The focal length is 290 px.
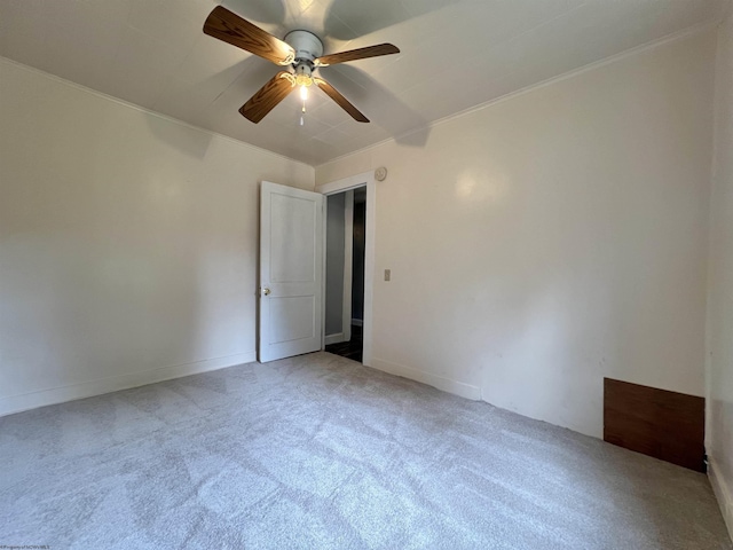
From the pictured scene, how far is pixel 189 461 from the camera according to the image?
1645mm

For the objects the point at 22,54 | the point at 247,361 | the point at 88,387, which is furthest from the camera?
the point at 247,361

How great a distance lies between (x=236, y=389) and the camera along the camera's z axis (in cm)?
267

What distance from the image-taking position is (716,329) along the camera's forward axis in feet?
5.06

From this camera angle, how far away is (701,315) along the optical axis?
1.66 m

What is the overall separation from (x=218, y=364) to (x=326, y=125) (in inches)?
111

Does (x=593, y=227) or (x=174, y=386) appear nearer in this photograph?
(x=593, y=227)

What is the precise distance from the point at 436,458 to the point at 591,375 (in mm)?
1229

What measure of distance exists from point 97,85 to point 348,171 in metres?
2.37

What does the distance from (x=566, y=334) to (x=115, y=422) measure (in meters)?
3.31

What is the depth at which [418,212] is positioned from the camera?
295 cm

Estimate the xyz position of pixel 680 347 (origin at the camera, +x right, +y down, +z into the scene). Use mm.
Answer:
(1878, 435, 1712)

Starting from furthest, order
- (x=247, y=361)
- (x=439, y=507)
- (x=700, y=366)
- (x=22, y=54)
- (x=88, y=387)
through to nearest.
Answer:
(x=247, y=361) → (x=88, y=387) → (x=22, y=54) → (x=700, y=366) → (x=439, y=507)

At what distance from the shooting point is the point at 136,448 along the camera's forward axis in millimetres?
1756

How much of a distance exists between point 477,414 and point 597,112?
2.35 meters

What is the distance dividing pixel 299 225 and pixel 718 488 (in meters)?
3.89

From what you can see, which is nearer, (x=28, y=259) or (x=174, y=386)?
(x=28, y=259)

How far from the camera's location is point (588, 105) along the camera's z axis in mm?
2016

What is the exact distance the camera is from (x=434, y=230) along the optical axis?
2.83 meters

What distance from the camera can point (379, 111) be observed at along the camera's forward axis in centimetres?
263

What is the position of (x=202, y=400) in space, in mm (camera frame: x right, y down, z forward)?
(-1394, 1063, 2430)

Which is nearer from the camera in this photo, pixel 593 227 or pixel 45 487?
pixel 45 487

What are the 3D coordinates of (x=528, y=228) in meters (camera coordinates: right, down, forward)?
(1.28, -0.37, 2.26)
